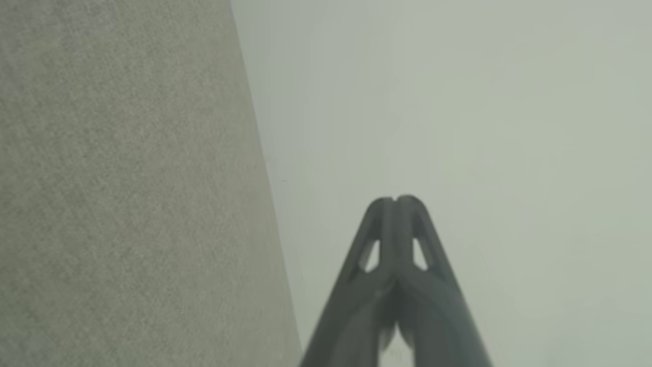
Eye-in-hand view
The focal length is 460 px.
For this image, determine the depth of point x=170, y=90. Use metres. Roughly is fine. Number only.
0.27
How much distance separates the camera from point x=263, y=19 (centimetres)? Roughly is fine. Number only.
58
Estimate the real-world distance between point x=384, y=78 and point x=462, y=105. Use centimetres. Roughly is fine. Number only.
11
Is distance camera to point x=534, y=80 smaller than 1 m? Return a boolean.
true
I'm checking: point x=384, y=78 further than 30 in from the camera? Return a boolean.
false
